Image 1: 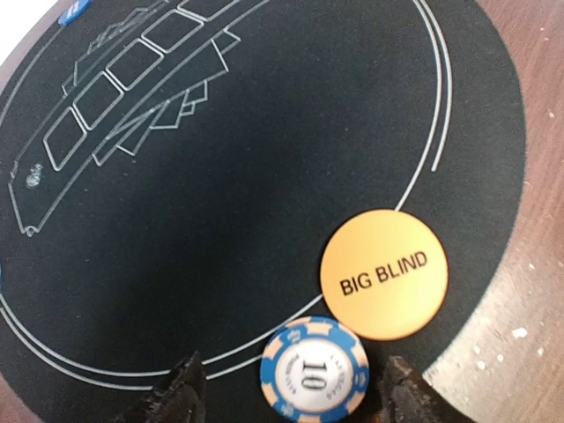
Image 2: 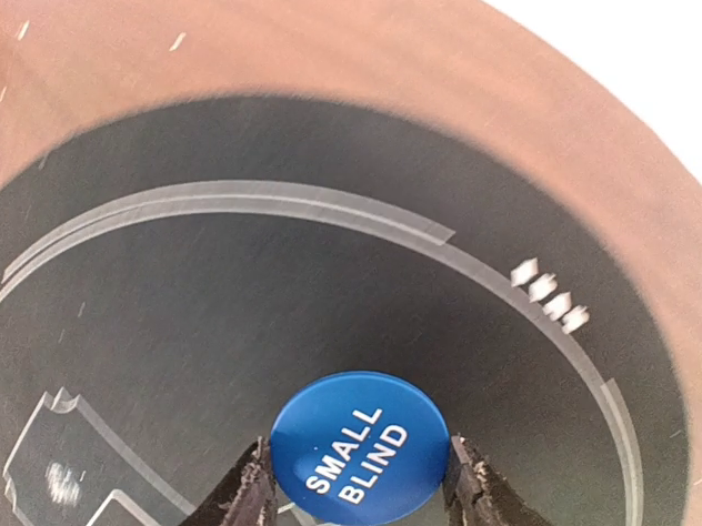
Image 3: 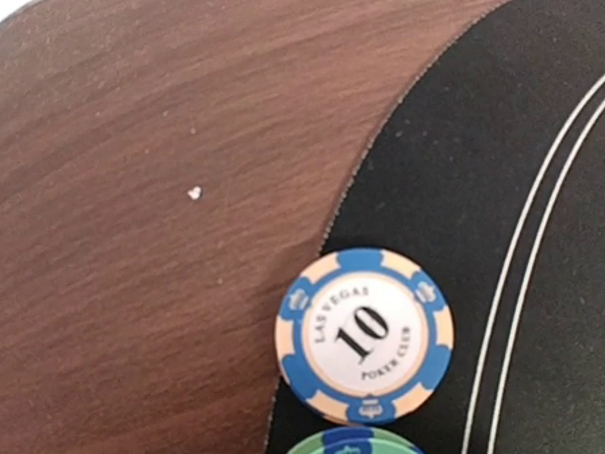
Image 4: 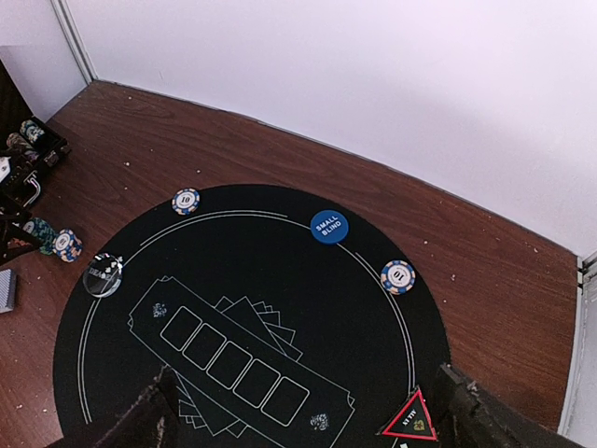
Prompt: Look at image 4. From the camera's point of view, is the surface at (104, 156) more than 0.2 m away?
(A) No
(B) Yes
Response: B

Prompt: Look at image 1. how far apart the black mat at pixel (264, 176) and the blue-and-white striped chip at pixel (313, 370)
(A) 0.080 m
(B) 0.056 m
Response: A

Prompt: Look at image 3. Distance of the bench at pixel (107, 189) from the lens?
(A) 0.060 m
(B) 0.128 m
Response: B

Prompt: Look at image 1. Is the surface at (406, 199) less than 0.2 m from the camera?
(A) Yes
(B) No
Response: A

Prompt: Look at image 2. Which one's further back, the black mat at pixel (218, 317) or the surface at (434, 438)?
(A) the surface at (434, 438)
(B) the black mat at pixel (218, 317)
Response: B

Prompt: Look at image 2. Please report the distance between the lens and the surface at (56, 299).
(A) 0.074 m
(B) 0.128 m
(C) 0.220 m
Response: B

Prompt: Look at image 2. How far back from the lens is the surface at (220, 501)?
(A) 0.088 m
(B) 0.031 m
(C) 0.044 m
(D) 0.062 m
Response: D

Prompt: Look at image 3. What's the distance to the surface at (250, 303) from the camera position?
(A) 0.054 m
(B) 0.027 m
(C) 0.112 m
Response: C

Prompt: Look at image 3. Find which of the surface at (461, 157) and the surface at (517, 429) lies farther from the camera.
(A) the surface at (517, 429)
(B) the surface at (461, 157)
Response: B

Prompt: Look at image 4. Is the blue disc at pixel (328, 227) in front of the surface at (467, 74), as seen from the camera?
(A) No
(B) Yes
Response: A

